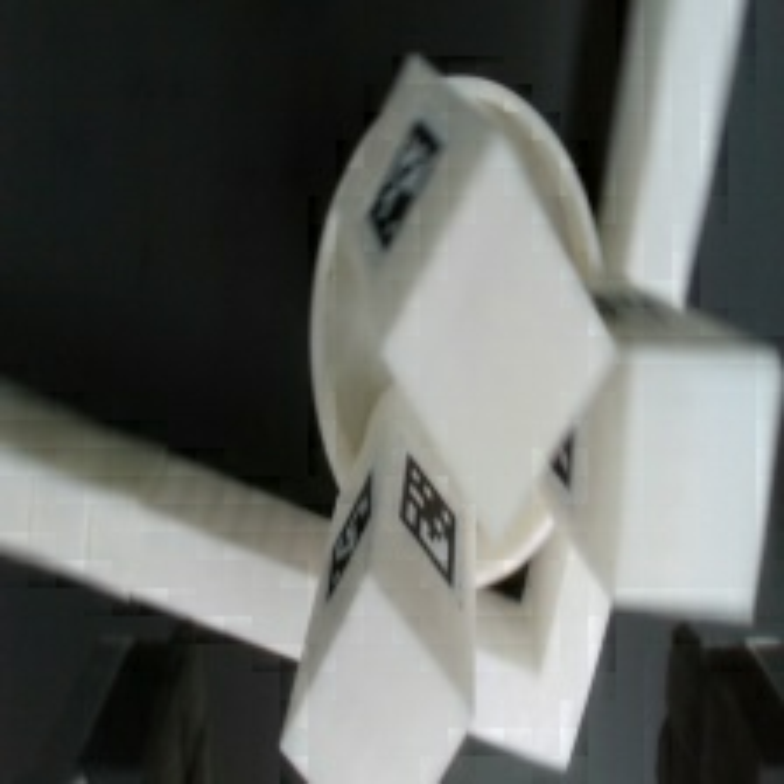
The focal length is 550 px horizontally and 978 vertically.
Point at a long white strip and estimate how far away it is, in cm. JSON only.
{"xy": [680, 64], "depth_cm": 17.7}
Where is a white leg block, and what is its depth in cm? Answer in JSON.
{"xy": [677, 453], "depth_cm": 13.2}
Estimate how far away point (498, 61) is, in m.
0.205
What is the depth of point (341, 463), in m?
0.197
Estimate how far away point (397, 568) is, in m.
0.145
